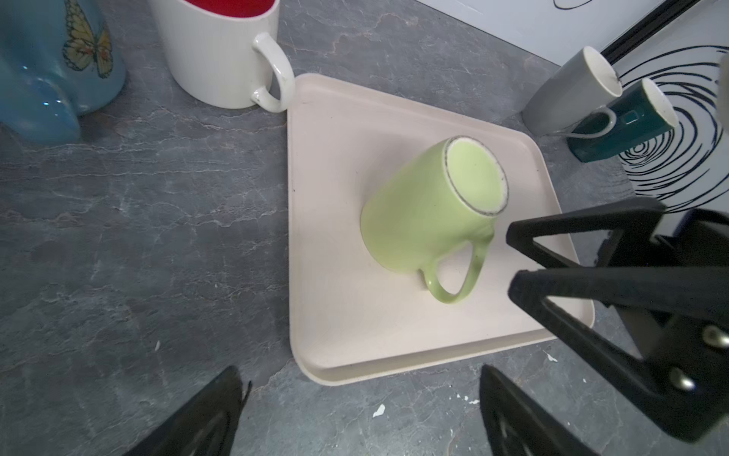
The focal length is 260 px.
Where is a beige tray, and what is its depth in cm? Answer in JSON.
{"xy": [370, 325], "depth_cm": 21.7}
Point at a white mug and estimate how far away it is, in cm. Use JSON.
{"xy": [224, 53], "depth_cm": 17.7}
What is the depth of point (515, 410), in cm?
7.3
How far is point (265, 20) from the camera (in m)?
0.174
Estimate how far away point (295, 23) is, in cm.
29.5
